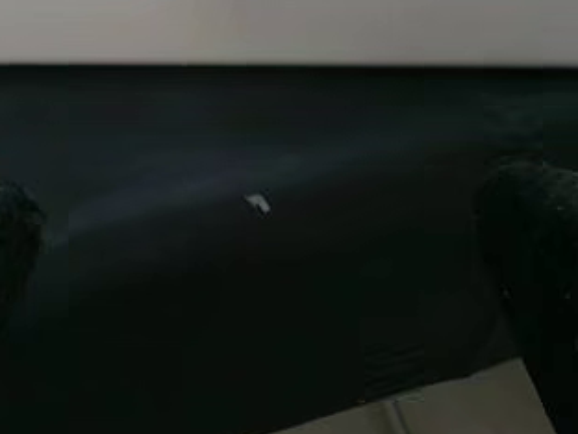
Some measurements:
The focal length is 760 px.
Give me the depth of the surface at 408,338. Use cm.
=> Approximately 23.3 centimetres.
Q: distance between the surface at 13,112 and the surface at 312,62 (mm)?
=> approx 85 millimetres
